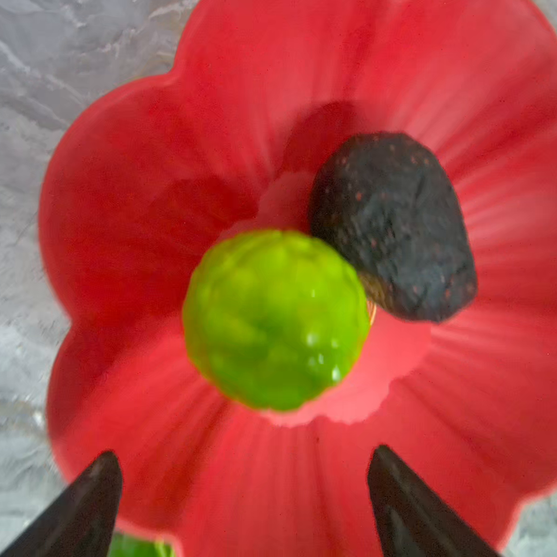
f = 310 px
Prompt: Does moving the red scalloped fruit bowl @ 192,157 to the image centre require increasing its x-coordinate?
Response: yes

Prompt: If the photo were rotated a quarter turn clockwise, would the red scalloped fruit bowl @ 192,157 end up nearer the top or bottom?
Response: top

